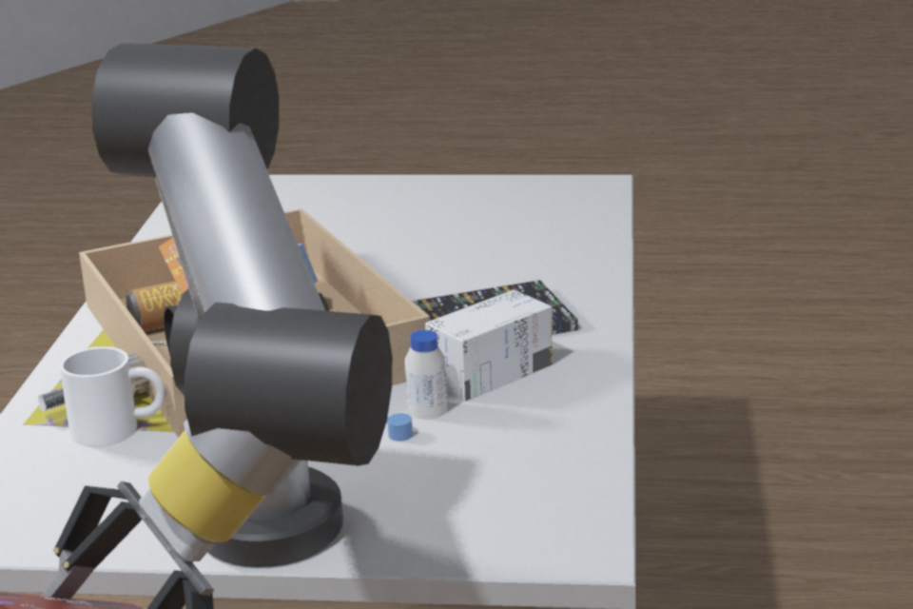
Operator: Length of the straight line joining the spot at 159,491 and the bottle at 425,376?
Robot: 0.62 m.
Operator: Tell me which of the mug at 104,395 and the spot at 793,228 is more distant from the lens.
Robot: The spot at 793,228.
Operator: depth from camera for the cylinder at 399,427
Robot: 1.67 m.
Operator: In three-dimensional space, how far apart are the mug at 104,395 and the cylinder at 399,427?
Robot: 0.31 m.
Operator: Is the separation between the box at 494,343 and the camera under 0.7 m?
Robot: No.
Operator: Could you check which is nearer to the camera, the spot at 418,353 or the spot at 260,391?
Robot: The spot at 260,391.
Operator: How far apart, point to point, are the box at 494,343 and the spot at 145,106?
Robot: 0.63 m.
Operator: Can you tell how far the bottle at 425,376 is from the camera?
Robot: 1.70 m.
